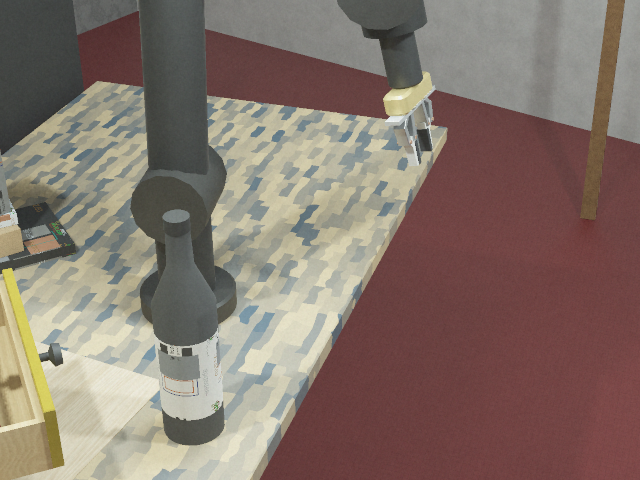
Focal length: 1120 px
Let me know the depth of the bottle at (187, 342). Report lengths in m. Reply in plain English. 1.29 meters, roughly.
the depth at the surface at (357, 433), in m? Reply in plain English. It's about 2.75 meters away.
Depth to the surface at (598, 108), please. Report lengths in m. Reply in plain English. Looks like 3.43 meters.
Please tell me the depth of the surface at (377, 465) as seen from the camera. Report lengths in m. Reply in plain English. The camera is 2.65 meters from the surface at (377, 465).
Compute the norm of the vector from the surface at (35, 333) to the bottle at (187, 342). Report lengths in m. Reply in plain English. About 0.38 meters, straight-line.
